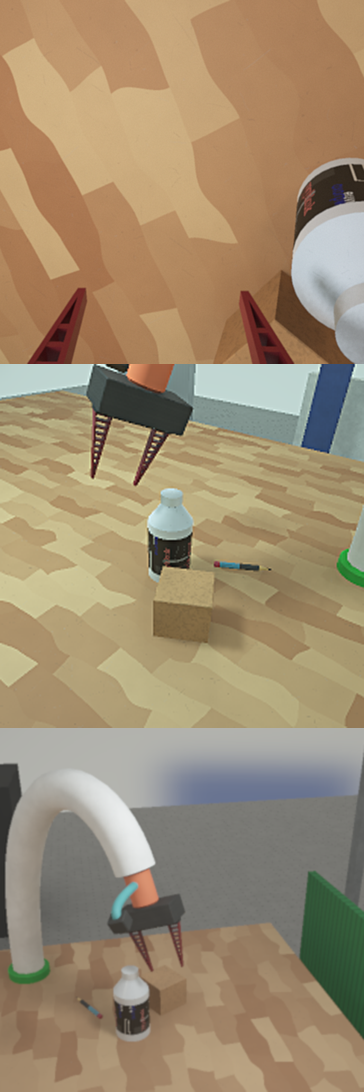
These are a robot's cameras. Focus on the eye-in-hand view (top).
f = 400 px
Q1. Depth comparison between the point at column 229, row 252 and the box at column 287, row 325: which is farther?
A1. The point at column 229, row 252

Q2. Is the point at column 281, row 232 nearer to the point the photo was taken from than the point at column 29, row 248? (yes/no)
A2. Yes

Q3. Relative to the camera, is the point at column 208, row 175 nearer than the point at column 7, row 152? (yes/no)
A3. Yes

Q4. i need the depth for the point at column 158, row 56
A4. 27.5 cm

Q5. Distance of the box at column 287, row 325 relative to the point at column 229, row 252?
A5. 7.4 cm

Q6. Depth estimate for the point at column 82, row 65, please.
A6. 29.3 cm

